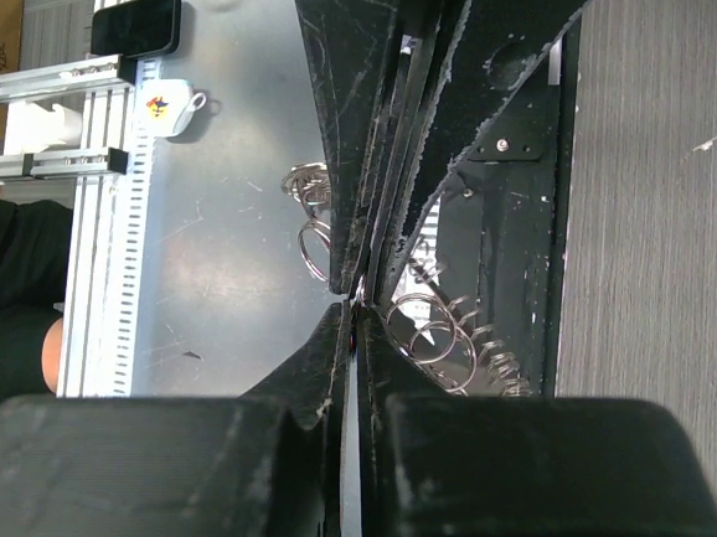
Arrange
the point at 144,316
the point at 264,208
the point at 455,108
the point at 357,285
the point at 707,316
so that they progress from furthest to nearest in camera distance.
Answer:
the point at 144,316, the point at 264,208, the point at 707,316, the point at 357,285, the point at 455,108

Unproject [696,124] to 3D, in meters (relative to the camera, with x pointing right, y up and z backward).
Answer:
(0.272, 0.116, -0.382)

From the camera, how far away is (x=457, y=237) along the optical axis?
44.8 cm

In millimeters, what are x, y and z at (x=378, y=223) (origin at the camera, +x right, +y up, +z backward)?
(5, 11, -117)

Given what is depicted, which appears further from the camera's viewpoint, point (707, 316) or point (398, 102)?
point (707, 316)

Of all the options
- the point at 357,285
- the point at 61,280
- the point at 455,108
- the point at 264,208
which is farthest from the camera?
the point at 61,280

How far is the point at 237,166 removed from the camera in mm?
541

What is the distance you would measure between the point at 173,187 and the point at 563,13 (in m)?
0.56

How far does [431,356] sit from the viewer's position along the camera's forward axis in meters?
0.45

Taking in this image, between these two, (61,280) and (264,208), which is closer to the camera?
(264,208)

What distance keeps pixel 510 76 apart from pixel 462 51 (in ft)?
0.03

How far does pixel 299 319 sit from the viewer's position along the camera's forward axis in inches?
19.92

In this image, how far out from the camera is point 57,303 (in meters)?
0.87

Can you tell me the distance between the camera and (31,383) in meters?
0.76

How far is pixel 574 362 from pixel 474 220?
15.0 centimetres

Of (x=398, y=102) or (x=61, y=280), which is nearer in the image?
(x=398, y=102)

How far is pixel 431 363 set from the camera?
0.45 m

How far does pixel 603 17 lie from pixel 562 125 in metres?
0.10

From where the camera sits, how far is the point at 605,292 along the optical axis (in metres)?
0.40

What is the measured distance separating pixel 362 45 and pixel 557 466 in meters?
0.07

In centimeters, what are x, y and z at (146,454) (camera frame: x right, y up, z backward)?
(-1.4, -1.2, -3.2)

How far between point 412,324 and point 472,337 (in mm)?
57

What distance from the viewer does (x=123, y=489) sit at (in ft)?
0.10
